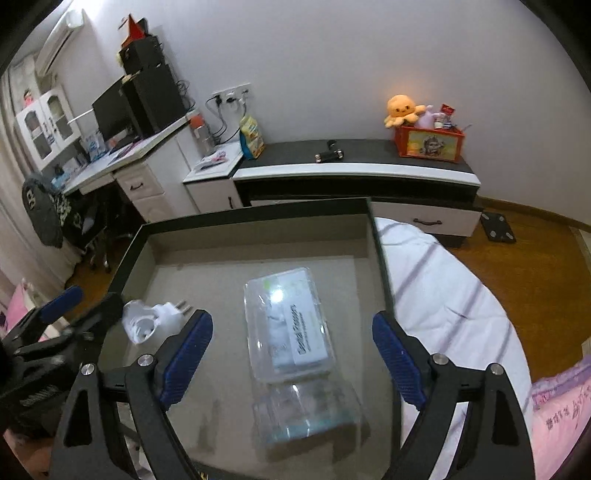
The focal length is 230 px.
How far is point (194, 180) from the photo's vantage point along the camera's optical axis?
1.065 metres

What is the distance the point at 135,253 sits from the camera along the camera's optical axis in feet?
0.787

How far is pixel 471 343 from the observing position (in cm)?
14.3

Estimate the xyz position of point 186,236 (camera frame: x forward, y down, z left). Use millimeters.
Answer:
(260, -21, 129)

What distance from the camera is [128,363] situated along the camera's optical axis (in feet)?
0.615

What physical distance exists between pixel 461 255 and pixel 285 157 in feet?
3.444

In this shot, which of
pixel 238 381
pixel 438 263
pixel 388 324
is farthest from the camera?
pixel 438 263

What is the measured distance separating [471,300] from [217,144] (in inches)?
57.63

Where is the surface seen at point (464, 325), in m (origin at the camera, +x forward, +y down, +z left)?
(0.155, 0.065, -0.158)

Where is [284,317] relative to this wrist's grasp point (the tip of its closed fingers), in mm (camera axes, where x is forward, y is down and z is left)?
(38, 12, 6)

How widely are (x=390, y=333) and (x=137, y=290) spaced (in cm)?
27.9

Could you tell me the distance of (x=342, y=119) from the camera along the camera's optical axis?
103.0cm

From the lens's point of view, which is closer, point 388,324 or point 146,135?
point 388,324

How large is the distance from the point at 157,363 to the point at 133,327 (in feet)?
0.383

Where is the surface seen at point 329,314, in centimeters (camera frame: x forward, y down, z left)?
(19.6, 5.4, -3.4)

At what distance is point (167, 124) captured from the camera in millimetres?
954

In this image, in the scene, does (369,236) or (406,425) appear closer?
(406,425)

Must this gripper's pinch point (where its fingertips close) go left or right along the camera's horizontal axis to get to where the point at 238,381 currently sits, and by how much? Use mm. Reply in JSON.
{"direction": "left", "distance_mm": 46}

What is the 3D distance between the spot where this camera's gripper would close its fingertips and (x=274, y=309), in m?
0.047

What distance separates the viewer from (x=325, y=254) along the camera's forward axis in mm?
238

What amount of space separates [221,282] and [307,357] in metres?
0.137

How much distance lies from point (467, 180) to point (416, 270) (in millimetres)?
907

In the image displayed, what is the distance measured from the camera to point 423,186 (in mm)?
855

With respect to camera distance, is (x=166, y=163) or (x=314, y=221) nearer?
(x=314, y=221)

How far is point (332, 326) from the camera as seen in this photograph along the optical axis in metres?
0.187

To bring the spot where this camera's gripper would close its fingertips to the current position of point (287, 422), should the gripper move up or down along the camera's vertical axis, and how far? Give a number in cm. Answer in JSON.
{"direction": "down", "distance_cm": 5.8}

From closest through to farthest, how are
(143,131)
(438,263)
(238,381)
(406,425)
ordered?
(406,425) → (238,381) → (438,263) → (143,131)
